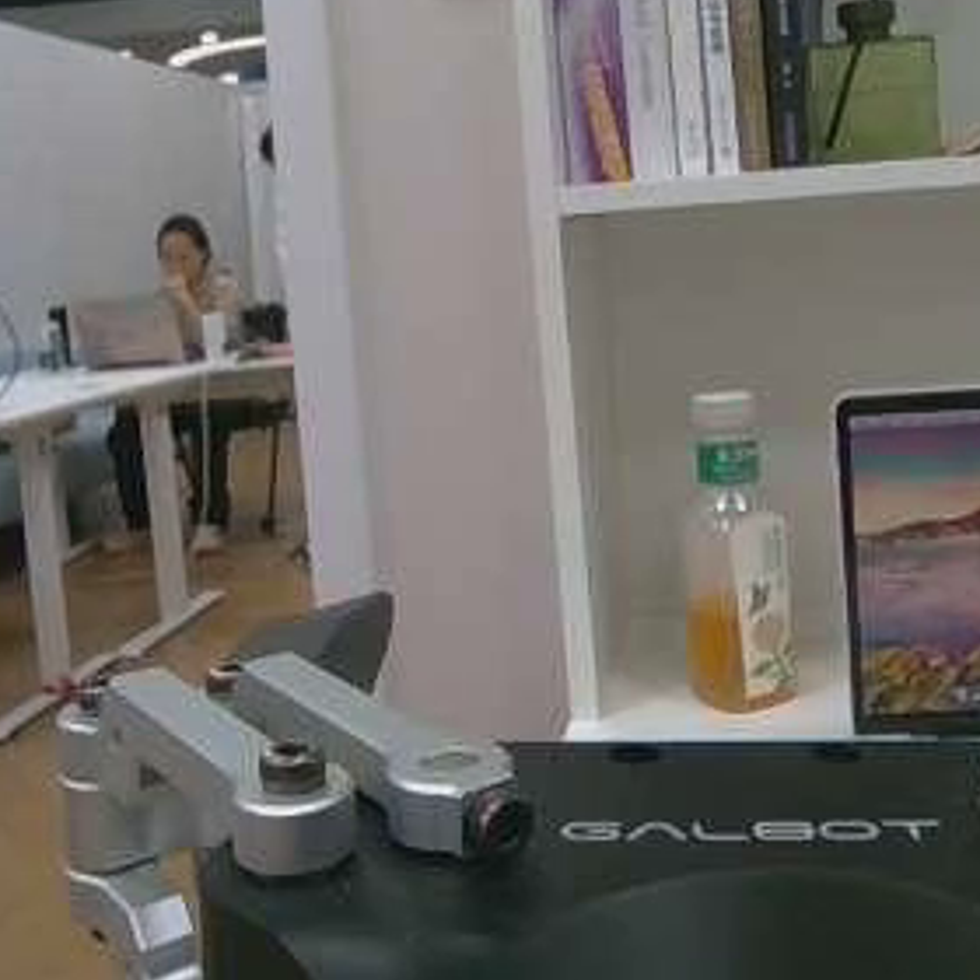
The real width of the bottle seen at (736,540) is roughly 7 cm.
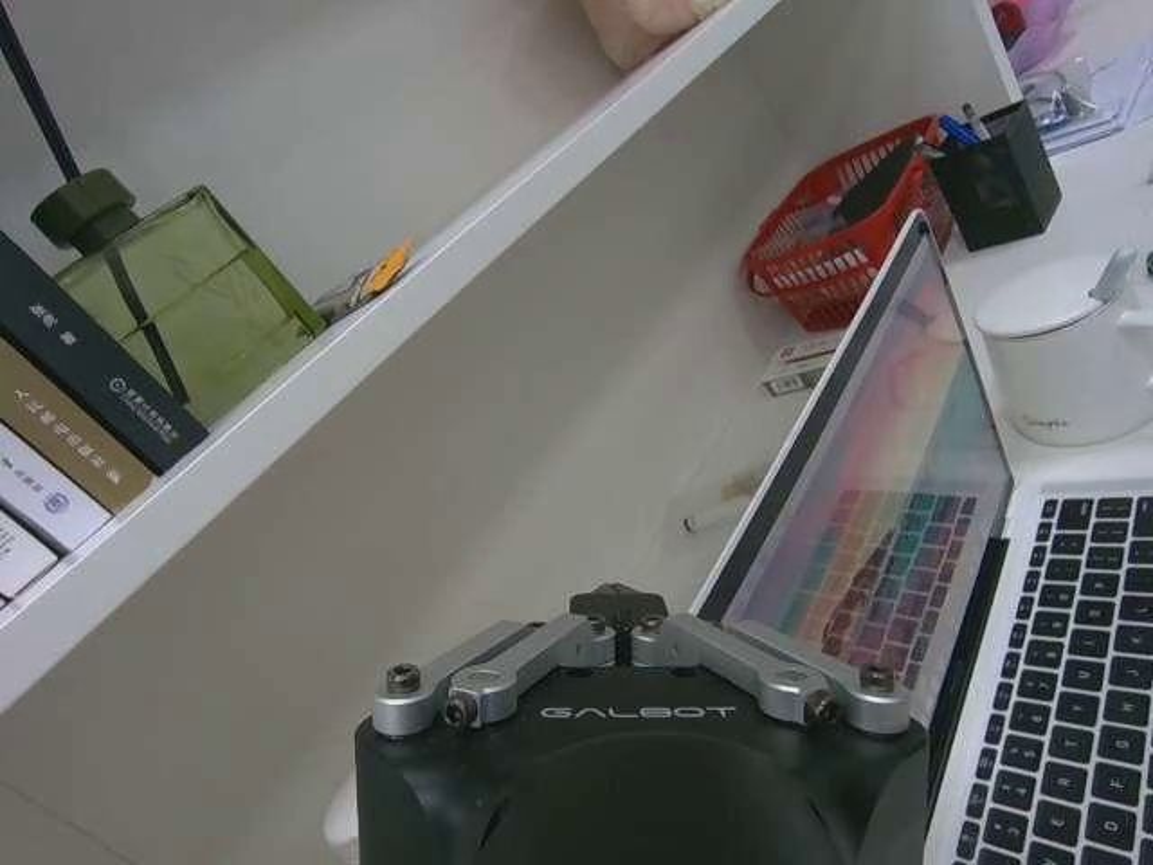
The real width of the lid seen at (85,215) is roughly 4 cm.
